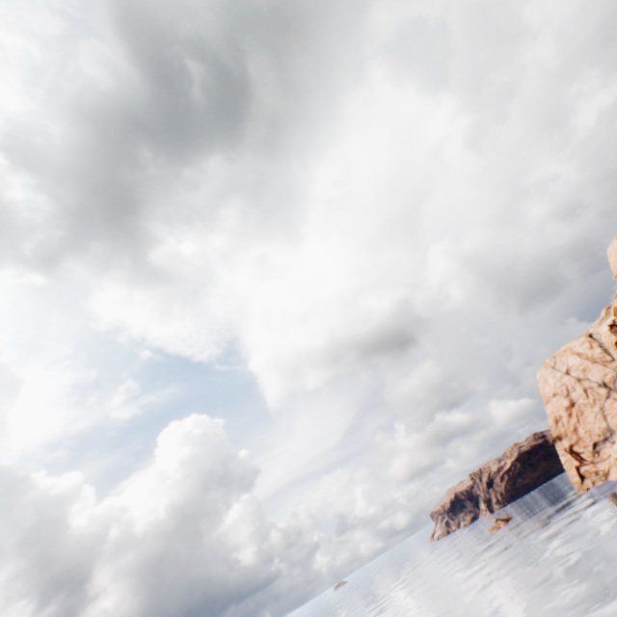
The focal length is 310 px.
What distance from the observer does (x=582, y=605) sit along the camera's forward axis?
28938mm

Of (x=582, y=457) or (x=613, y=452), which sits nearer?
(x=613, y=452)

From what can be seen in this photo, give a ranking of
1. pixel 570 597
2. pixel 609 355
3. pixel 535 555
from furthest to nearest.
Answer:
pixel 609 355
pixel 535 555
pixel 570 597

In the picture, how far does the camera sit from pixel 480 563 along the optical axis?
212ft

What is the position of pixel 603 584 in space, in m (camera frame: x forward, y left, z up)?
(30.17, -28.90, -27.01)

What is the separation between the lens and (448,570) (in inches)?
3024

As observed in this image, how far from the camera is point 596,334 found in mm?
77750

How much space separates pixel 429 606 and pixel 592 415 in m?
60.6

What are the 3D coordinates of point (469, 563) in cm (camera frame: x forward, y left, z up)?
(7025, -3677, -5807)

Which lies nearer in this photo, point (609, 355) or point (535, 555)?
point (535, 555)

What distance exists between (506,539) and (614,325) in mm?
53761

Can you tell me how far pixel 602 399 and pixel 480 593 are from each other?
5856 centimetres

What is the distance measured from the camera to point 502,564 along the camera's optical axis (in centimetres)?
5525

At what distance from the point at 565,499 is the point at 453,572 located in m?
31.4

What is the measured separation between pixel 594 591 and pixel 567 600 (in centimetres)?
296

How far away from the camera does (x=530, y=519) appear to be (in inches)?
2980

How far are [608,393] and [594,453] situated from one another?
49.7ft

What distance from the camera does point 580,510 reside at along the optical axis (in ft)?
189

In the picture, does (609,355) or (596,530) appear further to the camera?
(609,355)

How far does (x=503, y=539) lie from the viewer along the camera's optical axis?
7275 centimetres

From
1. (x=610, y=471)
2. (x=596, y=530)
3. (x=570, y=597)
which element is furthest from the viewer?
(x=610, y=471)

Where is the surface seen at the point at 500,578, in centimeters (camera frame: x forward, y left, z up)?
(4872, -3037, -4271)

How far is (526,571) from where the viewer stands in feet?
149
